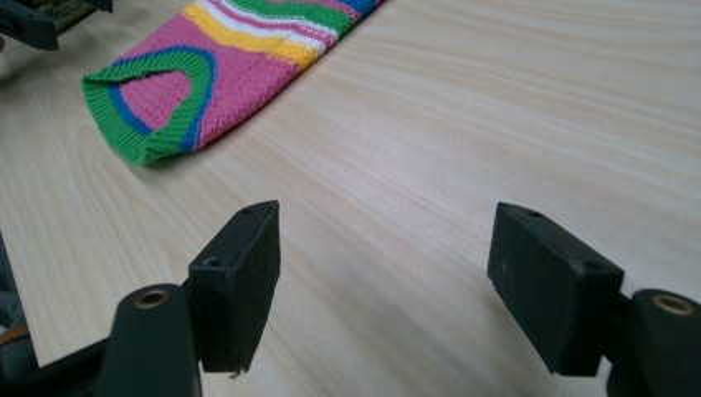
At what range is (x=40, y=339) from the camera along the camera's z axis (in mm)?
158

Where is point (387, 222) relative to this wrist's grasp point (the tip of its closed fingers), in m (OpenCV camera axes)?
(0.006, 0.003, 0.025)

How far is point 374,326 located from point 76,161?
0.225 metres

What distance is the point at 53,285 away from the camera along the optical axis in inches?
6.85

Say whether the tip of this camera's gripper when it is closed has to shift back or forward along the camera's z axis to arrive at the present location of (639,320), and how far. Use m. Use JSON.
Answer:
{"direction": "back", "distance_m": 0.055}

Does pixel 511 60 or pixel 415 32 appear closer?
pixel 511 60

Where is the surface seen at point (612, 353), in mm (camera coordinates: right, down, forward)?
(45, 27, 61)

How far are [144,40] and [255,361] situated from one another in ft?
0.897

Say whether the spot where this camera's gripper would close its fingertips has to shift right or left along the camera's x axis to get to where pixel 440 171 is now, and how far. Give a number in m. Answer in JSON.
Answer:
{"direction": "right", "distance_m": 0.027}

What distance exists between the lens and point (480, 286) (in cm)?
11.4

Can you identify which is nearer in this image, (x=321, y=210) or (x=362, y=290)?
(x=362, y=290)

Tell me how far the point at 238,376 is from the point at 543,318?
99mm

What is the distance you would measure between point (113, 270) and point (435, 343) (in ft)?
0.490

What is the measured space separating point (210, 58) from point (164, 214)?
0.114 m

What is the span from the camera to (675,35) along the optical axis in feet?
0.468

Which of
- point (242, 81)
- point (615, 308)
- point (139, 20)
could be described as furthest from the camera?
point (139, 20)

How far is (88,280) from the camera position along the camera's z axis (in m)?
0.169

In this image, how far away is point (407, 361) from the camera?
10.9 cm

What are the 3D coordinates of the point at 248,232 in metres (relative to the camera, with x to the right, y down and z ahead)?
(-0.022, 0.008, 0.079)

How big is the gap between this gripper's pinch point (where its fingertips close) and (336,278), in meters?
0.033

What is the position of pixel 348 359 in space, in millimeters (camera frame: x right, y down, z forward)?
(-1, 52, 115)

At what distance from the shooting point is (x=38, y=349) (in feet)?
0.508

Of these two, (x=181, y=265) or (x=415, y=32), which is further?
(x=415, y=32)

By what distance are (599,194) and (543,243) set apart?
0.217 ft

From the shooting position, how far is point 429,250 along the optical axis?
0.126m

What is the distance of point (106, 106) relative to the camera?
0.249m

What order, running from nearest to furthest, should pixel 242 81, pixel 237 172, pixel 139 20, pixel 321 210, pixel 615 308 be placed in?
pixel 615 308 → pixel 321 210 → pixel 237 172 → pixel 242 81 → pixel 139 20
